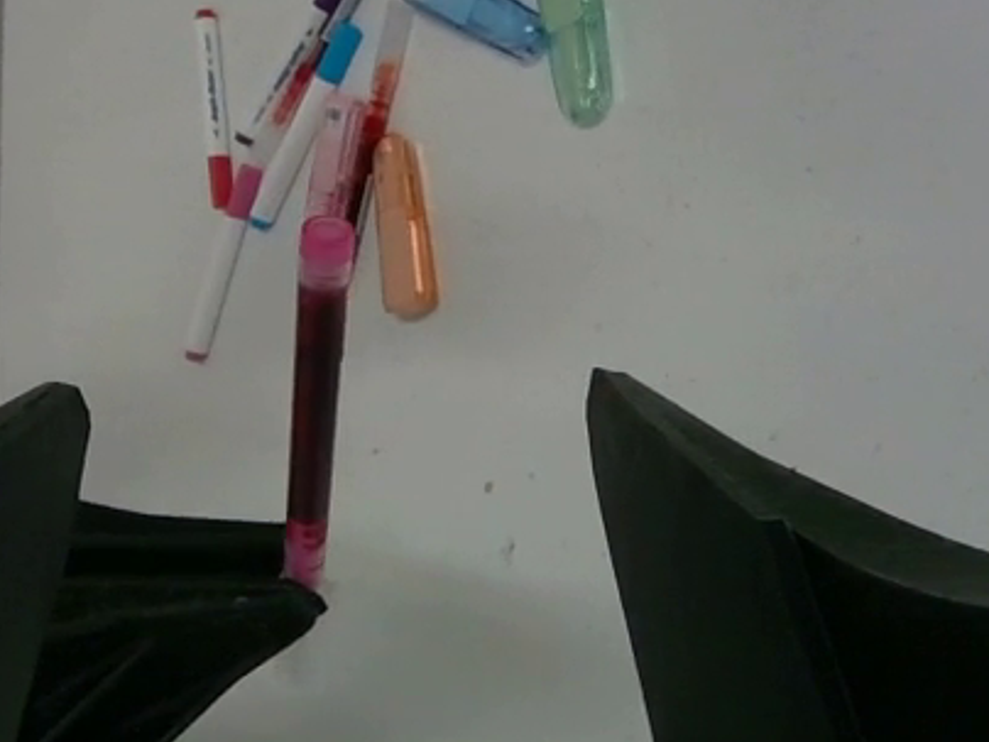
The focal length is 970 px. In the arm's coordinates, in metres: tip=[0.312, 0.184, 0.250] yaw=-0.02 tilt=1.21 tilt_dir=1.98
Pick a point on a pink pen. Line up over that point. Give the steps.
Pink pen: at (324, 238)
Where the gripper would land: (889, 398)
Offset right in the picture ≈ -0.013 m
Offset up in the picture ≈ 0.027 m
Picture right, in the arm's axes = (cos(yaw), sin(yaw)) = (cos(-0.02), sin(-0.02)) = (1.000, -0.020)
Picture up, in the arm's axes = (-sin(yaw), cos(yaw)) = (0.020, 1.000)
Move = offset right × picture right + offset up × picture up = -0.013 × (1.000, -0.020) + 0.027 × (0.020, 1.000) = (-0.012, 0.027) m
Target = tip + move = (0.312, 0.184) + (-0.012, 0.027) = (0.300, 0.211) m
Distance to move = √((-0.012)² + 0.027²) = 0.030 m
Lined up before moving (within 0.02 m)? 0.030 ≥ 0.02, so no
